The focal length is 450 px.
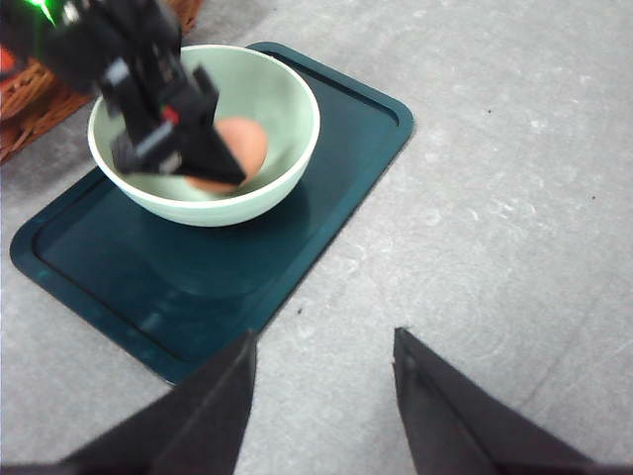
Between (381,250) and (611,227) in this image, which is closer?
(381,250)

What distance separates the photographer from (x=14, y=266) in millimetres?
274

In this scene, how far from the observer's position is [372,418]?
245 mm

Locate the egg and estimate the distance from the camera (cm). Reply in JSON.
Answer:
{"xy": [242, 143], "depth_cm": 26.9}

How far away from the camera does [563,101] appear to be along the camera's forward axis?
39.1cm

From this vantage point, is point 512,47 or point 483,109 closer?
point 483,109

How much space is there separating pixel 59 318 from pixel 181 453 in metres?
0.229

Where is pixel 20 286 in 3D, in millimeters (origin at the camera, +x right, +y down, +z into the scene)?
(-182, 30, 268)

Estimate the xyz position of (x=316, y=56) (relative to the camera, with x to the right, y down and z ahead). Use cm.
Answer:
(-0.8, -15.9, 39.7)

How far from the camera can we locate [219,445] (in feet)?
0.292

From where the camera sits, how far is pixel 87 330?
0.844ft

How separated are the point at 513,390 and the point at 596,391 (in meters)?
0.050

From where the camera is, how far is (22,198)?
0.299 meters

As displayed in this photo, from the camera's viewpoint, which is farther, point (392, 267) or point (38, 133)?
point (38, 133)

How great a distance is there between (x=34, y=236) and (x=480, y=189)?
0.993 ft

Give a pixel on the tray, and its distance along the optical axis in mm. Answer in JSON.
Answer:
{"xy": [218, 268], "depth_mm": 280}

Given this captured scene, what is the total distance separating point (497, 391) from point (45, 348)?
25.6 cm

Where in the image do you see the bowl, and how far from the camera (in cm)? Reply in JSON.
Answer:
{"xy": [278, 109], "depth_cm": 30.1}

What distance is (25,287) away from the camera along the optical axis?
0.879 ft

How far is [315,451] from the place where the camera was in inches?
9.22
